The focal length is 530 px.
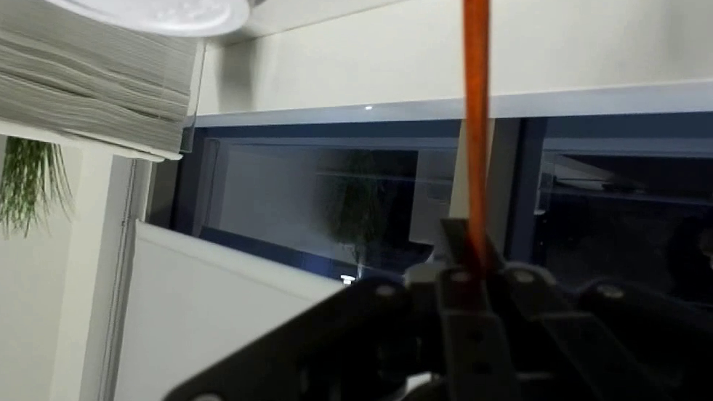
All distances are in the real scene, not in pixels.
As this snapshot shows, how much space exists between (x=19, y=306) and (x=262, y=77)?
916 millimetres

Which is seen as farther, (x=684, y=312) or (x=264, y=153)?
(x=264, y=153)

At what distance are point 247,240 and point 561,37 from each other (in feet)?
3.588

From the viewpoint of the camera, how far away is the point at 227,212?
1.356 metres

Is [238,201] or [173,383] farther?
[238,201]

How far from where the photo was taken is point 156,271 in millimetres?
1127

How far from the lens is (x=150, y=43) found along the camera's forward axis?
0.593 metres

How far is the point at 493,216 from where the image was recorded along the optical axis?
0.585 metres

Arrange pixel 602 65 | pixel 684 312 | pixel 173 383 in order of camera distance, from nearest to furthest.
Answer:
pixel 684 312
pixel 602 65
pixel 173 383

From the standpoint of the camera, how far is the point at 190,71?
25.25 inches

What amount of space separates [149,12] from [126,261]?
115.1 centimetres

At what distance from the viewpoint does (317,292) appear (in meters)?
0.733

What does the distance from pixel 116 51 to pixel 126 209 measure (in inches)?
29.28

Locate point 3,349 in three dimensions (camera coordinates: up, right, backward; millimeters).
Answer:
(-337, -799, -1220)

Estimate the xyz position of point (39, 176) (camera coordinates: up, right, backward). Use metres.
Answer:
(0.039, -0.518, -0.877)

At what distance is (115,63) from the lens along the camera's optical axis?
565 millimetres

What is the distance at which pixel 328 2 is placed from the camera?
57.8 cm

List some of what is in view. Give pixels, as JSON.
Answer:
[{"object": "pack", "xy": [476, 78]}]
